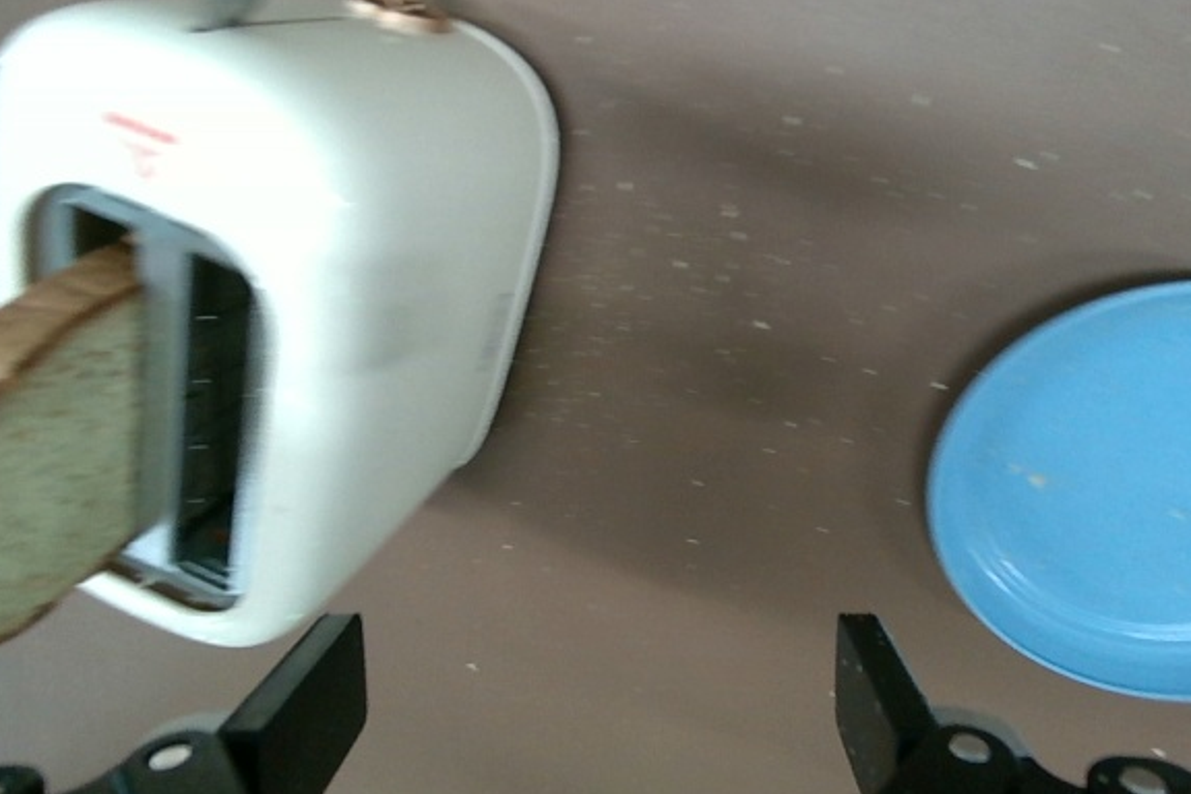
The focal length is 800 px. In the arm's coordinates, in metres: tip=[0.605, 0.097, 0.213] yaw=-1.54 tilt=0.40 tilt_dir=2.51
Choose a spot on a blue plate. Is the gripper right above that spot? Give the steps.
Blue plate: at (1136, 482)
Going straight down, the gripper lands at: (754, 276)
Gap right in the picture ~ 0.171 m
Gap up in the picture ~ -0.080 m
Picture right, in the arm's axes = (cos(yaw), sin(yaw)) = (cos(-1.54), sin(-1.54)) = (0.031, -1.000)
Picture up, in the arm's axes = (-sin(yaw), cos(yaw)) = (1.000, 0.031)
Move = gap right * picture right + gap up * picture up = 0.171 * (0.031, -1.000) + (-0.080) * (1.000, 0.031) = (-0.075, -0.173) m
Goal = tip + move = (0.605, 0.097) + (-0.075, -0.173) = (0.530, -0.076) m
Distance to move = sqrt((-0.075)**2 + (-0.173)**2) = 0.189 m
Lined up (within 0.02 m)? 0.189 >= 0.02, so no
